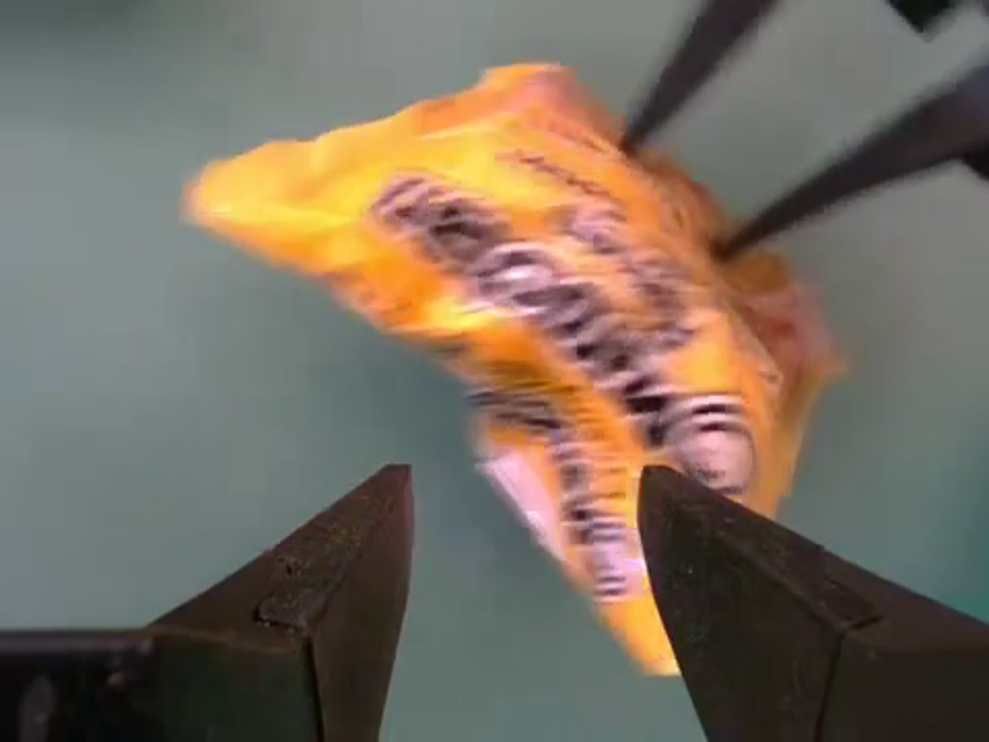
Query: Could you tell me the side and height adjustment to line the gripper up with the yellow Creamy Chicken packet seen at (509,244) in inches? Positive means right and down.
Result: -0.1, -1.4
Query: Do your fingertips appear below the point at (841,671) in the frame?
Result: no
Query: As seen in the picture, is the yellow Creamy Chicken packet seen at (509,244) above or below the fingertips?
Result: above
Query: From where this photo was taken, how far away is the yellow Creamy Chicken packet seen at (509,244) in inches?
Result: 5.1
